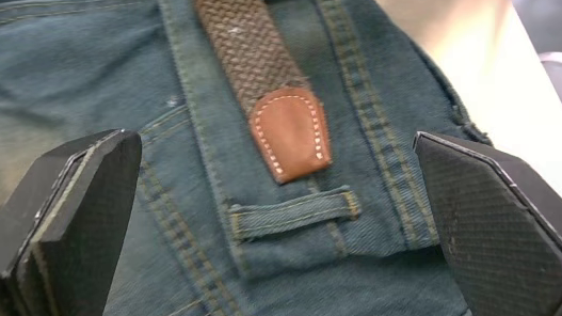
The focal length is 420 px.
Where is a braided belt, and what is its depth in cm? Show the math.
Location: (236, 19)
Opposite edges: (218, 57), (276, 28)
Apparent size = sqrt((276 - 218)**2 + (57 - 28)**2) = 65 px
Actual size ~ 2.9 cm
Distance from the camera = focal length * actual size / apparent size = 420 * 2.9 / 65 = 18.7 cm
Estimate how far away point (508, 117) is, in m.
0.205
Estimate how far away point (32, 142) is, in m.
0.176
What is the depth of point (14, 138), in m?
0.174
